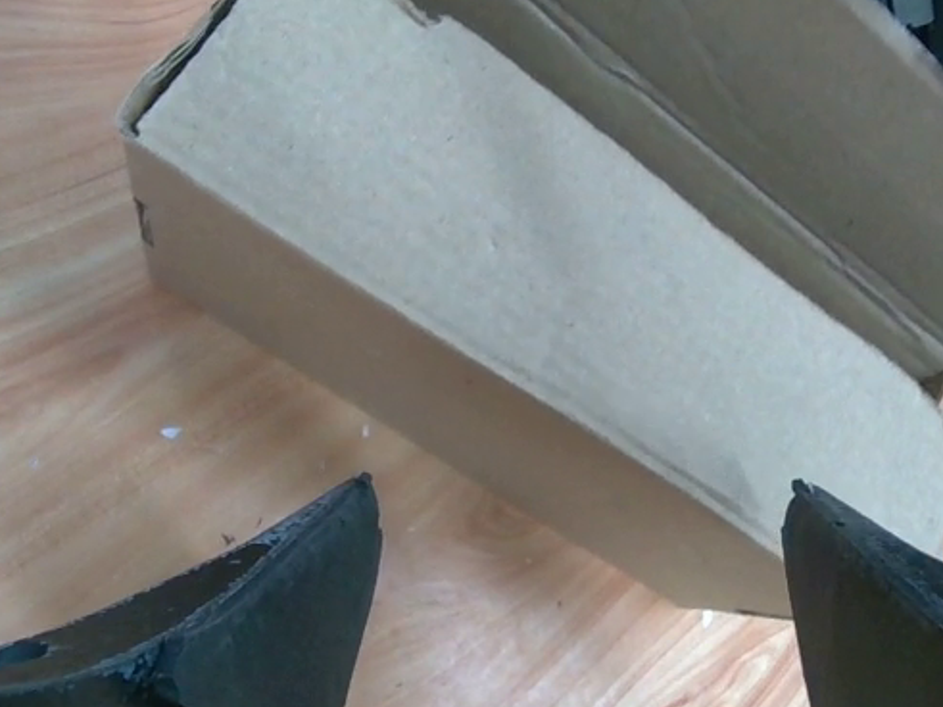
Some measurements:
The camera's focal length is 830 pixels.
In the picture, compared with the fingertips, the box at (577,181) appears higher.
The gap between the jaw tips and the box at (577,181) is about 58 millimetres.
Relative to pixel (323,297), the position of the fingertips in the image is lower.
